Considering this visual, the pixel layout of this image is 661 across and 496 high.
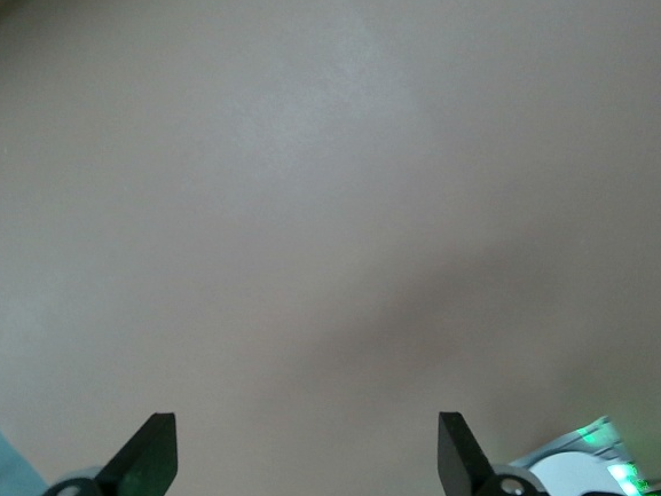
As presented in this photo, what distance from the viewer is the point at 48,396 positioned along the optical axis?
667 millimetres

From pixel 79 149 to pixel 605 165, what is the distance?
0.689m

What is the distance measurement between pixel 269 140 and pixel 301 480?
0.503 m

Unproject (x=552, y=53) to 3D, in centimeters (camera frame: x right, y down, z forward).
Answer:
(27.3, -24.0, 53.9)

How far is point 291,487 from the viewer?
67.2 cm

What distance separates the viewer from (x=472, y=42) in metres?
0.543

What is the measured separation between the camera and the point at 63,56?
57.3 centimetres

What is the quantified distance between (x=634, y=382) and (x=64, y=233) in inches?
32.40

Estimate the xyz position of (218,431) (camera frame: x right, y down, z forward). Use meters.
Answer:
(-0.168, 0.274, 0.661)

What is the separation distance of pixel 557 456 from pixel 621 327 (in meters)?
0.206

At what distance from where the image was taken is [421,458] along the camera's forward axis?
2.136 ft

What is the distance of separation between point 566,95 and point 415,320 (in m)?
0.346

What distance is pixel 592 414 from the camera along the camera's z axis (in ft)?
2.044

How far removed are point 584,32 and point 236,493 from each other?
79.9cm

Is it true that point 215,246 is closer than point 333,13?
No

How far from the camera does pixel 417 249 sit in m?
0.594

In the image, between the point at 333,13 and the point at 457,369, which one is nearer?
the point at 333,13

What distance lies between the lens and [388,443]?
0.650m

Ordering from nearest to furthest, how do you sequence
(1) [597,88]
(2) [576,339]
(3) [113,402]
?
(1) [597,88] < (2) [576,339] < (3) [113,402]

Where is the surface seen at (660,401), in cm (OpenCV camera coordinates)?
(46.6, 21.7, 61.4)

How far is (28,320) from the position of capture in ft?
2.119

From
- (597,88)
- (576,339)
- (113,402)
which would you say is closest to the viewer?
(597,88)
